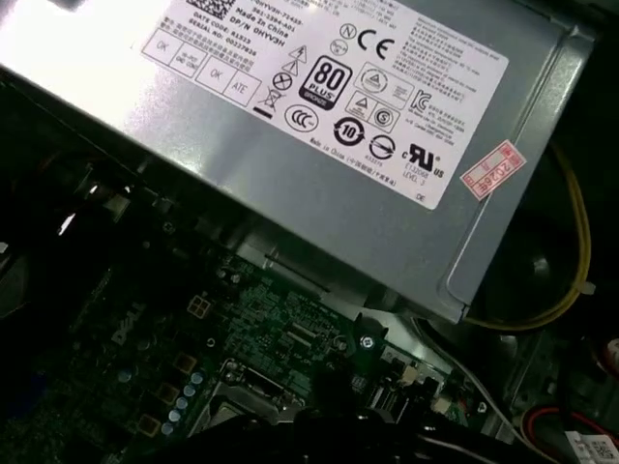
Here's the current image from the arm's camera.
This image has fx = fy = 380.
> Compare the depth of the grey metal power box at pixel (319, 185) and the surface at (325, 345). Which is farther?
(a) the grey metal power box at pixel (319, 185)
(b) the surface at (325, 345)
(b)
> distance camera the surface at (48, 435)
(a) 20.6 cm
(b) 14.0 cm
(a)
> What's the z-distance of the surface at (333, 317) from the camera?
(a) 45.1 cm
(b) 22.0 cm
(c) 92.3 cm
(b)
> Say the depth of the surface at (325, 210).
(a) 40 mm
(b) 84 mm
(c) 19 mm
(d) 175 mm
(b)
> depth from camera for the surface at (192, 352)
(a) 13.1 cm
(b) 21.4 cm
(b)
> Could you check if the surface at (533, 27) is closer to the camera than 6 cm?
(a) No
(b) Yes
(a)
